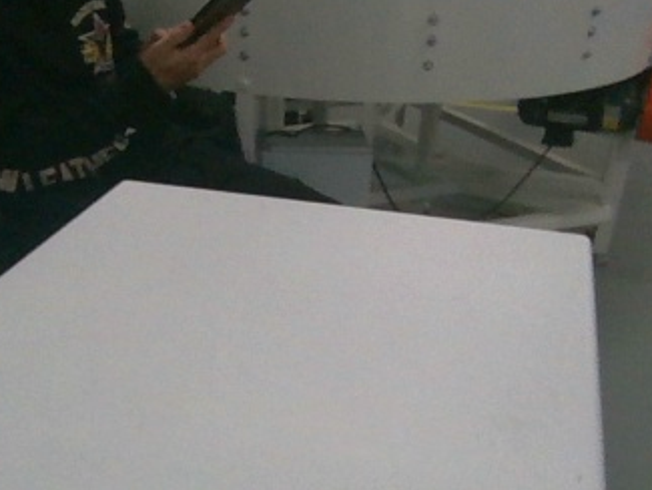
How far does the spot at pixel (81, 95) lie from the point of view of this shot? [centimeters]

around 126.8cm

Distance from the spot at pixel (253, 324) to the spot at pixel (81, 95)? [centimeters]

around 78.2cm

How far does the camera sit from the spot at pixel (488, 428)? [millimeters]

around 516mm

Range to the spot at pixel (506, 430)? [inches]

around 20.3in

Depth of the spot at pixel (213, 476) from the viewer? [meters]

around 0.465m

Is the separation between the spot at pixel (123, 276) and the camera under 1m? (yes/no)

yes

